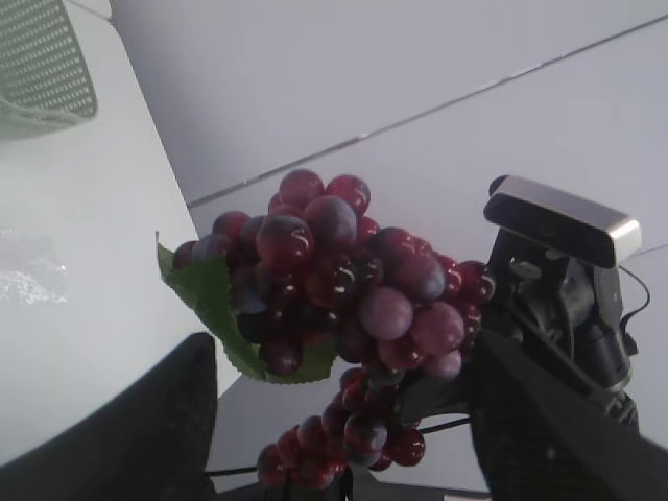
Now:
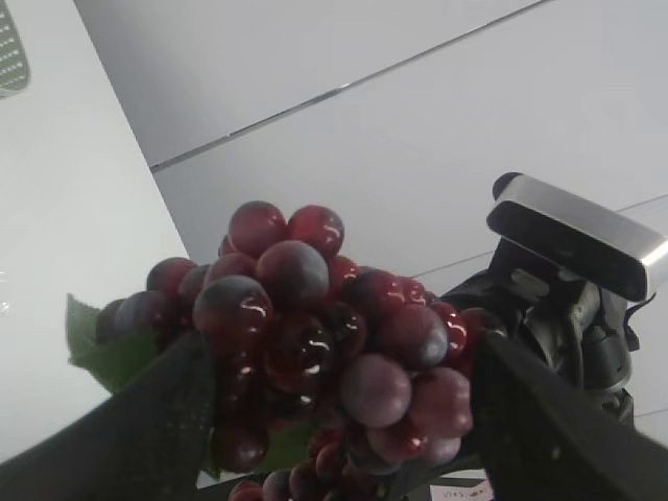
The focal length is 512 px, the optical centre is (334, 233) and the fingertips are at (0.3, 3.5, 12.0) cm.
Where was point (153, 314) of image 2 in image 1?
[222, 250]
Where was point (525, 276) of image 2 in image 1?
[521, 265]
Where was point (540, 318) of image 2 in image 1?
[534, 297]
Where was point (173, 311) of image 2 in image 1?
[235, 249]
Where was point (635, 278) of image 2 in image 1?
[604, 248]
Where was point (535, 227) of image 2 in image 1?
[523, 214]
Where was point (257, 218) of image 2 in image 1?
[302, 180]
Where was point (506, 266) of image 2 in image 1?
[504, 256]
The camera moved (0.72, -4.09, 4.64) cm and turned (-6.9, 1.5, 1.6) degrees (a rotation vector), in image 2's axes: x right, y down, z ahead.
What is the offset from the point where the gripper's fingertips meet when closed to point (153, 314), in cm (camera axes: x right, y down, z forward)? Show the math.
Same point in image 1: (222, 250)
Lens distortion: small
Without the rotation = (222, 250) rotated by (6.9, -1.5, -1.6) degrees = (207, 191)
Parallax in y = 191 − 314 = -123 px
Pixels from centre = 191 − 233 = -42 px
Depth = (focal length × move down − pixels from centre × move ahead) ÷ parallax = (512 × (-4.09) − (-42) × 4.64) ÷ (-123) = (-2094.08 − (-194.88)) ÷ (-123) = -1899.2 ÷ (-123) = 15.4 cm
Right of the camera = (x − centre x) × depth ÷ focal length = (153 − 334) × 15.4 ÷ 512 = -5.4 cm
Down from the camera = (y − centre y) × depth ÷ focal length = (314 − 233) × 15.4 ÷ 512 = 2.4 cm
Offset = (right, down, depth) − fingertips = (-5.4, 2.4, 15.4) − (0.3, 3.5, 12.0) = (-5.7, -1.1, 3.4) cm
If I closed now, would that point be between the fingertips? no
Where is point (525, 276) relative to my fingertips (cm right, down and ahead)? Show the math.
Same point in image 1: (521, 265)
Lens distortion: small
Without the rotation = (521, 265) rotated by (6.9, -1.5, -1.6) degrees = (506, 198)
Parallax in y = 198 − 276 = -78 px
Pixels from centre = 198 − 233 = -35 px
Depth = (focal length × move down − pixels from centre × move ahead) ÷ parallax = (512 × (-4.09) − (-35) × 4.64) ÷ (-78) = (-2094.08 − (-162.4)) ÷ (-78) = -1931.68 ÷ (-78) = 24.8 cm
Right of the camera = (x − centre x) × depth ÷ focal length = (525 − 334) × 24.8 ÷ 512 = 9.3 cm
Down from the camera = (y − centre y) × depth ÷ focal length = (276 − 233) × 24.8 ÷ 512 = 2.1 cm
Offset = (right, down, depth) − fingertips = (9.3, 2.1, 24.8) − (0.3, 3.5, 12.0) = (9.0, -1.4, 12.8) cm
If I closed now, would that point be between the fingertips? no
